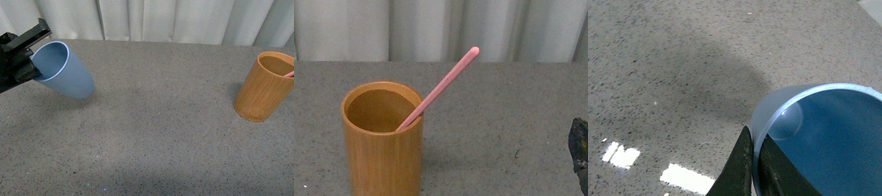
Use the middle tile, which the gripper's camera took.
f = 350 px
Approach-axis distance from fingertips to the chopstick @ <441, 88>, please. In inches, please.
6.6
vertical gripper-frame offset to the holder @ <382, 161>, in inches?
down 7.4
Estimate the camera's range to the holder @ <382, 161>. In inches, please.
13.0
